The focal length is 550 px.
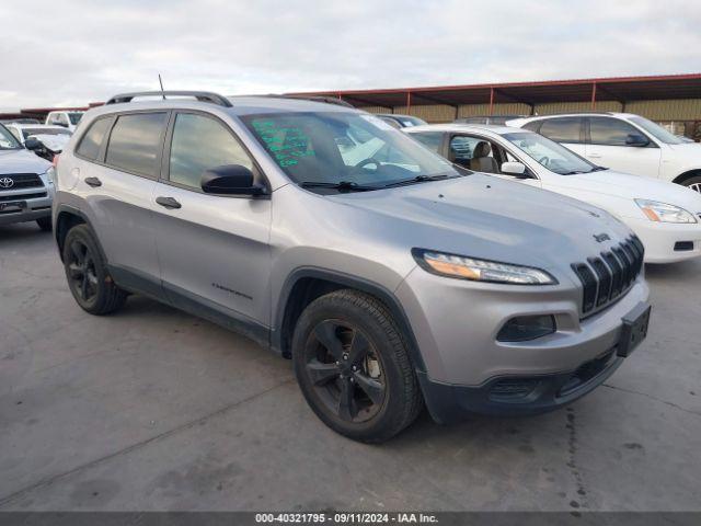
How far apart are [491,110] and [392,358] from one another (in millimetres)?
22137

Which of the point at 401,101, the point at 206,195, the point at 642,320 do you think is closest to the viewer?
the point at 642,320

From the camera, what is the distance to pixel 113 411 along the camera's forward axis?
3.11 m

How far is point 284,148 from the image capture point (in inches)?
123

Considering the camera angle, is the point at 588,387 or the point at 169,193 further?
the point at 169,193

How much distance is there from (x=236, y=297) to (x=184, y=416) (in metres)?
0.72

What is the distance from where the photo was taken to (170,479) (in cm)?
252

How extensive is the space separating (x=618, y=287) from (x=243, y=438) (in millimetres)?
2047

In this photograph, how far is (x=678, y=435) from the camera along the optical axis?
2818 mm

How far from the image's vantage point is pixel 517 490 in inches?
95.7

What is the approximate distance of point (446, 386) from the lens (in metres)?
2.34

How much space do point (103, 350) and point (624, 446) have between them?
11.1 feet

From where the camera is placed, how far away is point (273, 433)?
2.88 meters

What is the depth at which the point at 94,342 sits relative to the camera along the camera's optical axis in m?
4.08

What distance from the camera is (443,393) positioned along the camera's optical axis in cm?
237

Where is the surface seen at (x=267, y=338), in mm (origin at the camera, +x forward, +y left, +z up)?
(3064, 464, -421)

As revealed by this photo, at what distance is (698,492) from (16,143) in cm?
956

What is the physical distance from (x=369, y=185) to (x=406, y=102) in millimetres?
24331

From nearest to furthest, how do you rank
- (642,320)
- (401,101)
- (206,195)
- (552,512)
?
1. (552,512)
2. (642,320)
3. (206,195)
4. (401,101)

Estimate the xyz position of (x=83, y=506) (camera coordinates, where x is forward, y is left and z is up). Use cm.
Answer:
(235, 115, -105)

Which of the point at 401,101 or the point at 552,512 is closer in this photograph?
the point at 552,512

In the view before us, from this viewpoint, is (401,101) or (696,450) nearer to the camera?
(696,450)

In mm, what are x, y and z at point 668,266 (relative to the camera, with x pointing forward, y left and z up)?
(5965, -3472, -42)
